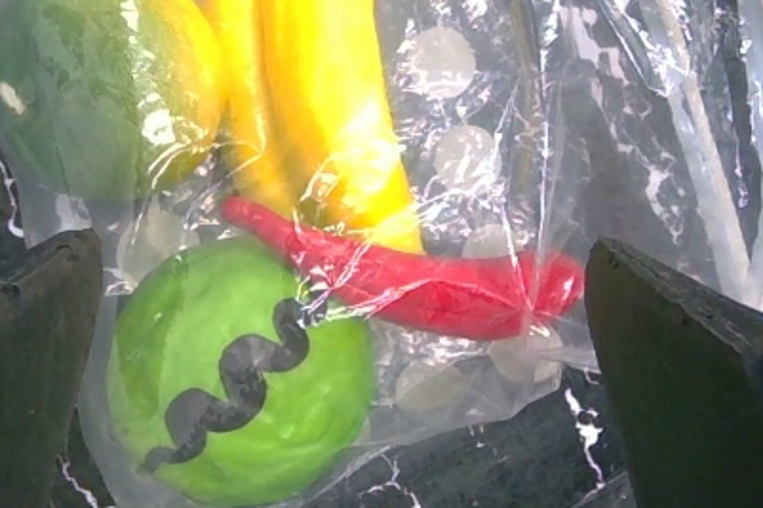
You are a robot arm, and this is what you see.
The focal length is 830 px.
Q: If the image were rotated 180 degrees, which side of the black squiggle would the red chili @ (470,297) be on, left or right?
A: left
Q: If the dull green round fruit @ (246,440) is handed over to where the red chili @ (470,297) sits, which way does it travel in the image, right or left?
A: right
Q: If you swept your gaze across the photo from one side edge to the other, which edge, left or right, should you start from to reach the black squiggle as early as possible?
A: left
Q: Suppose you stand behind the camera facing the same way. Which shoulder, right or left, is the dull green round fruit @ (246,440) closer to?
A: left
